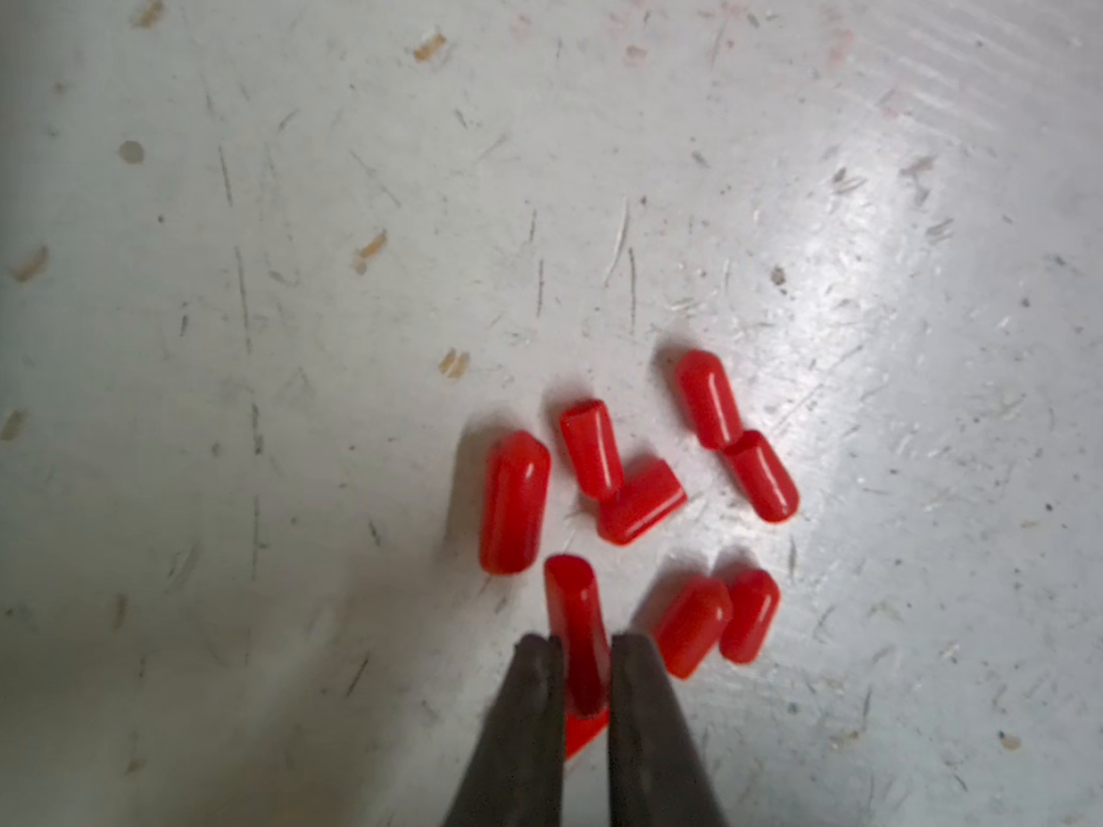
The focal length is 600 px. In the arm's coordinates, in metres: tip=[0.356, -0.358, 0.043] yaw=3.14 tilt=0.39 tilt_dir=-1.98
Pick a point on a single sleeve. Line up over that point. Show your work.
Single sleeve: at (576, 607)
Going straight down, the gripper lands at: (571, 603)
Error right in the image ≈ 0.001 m
Error up in the image ≈ -0.001 m
Image right, in the arm's axes = (cos(yaw), sin(yaw)) = (cos(3.14), sin(3.14)) = (-1.000, 0.002)
Image up, in the arm's axes = (-sin(yaw), cos(yaw)) = (-0.002, -1.000)
Move = error right × image right + error up × image up = 0.001 × (-1.000, 0.002) + (-0.001) × (-0.002, -1.000) = (-0.001, 0.001) m
Goal = tip + move = (0.356, -0.358) + (-0.001, 0.001) = (0.355, -0.357) m
Distance to move = √((-0.001)² + 0.001²) = 0.001 m
Lined up to begin with (within 0.02 m)? 0.001 < 0.02, so yes
